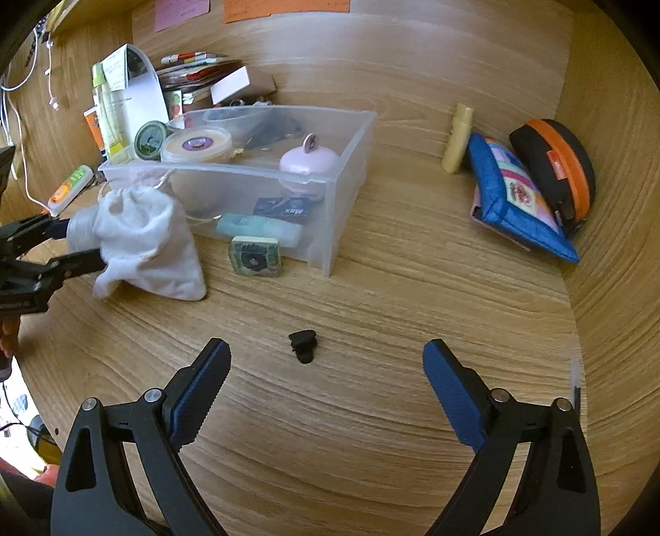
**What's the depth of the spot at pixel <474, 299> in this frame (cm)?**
17 cm

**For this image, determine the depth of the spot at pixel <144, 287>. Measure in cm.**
14 cm

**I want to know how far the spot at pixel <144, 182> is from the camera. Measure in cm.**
17 cm

